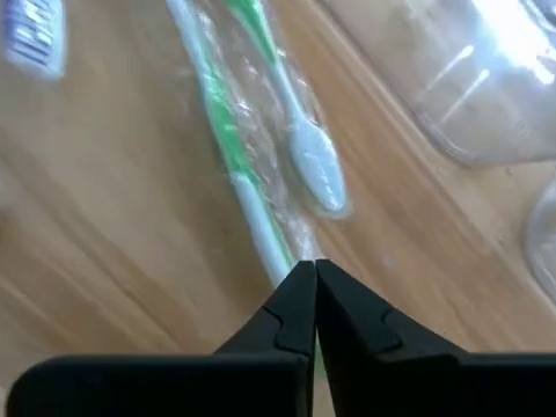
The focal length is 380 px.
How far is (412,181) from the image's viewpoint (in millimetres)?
157

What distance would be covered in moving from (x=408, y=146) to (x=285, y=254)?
71 mm

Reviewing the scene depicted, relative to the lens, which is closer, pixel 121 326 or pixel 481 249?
pixel 121 326

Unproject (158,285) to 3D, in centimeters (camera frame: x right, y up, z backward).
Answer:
(-4.0, -2.6, -12.8)

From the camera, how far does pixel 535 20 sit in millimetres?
183

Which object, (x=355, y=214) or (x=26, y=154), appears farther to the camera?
(x=355, y=214)

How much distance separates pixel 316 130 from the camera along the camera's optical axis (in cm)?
14.0

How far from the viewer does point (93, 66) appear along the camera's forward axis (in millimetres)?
129

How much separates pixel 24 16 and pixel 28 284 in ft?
0.267

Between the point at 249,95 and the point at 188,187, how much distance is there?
4.1 cm

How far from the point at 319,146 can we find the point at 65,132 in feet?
0.285

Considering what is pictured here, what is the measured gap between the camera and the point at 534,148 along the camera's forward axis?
0.570 feet

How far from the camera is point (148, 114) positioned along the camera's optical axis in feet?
0.435

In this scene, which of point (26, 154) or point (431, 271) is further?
point (431, 271)

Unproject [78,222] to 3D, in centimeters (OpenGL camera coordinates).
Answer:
(-6.5, -0.5, -12.3)

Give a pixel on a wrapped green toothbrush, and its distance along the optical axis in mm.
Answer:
(243, 174), 134 mm

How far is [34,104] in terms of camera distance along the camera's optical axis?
0.405ft

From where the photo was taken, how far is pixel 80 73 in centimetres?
12.8
